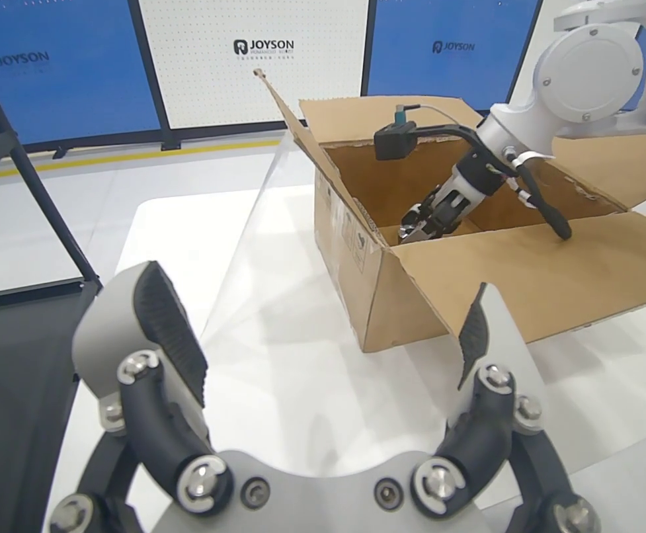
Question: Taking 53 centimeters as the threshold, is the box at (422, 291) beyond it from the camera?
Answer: nope

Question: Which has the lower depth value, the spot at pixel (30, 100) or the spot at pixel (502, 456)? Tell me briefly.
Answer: The spot at pixel (502, 456) is closer to the camera.

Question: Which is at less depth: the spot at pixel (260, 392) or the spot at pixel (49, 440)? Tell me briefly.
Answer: Going with the spot at pixel (260, 392).

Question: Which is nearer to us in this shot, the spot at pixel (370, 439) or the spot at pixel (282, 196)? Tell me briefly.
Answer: The nearer one is the spot at pixel (370, 439).

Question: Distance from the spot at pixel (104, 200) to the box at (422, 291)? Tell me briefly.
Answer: Roughly 210.2 centimeters.

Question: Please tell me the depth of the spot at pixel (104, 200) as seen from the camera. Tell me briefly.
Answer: Approximately 179.1 centimeters.

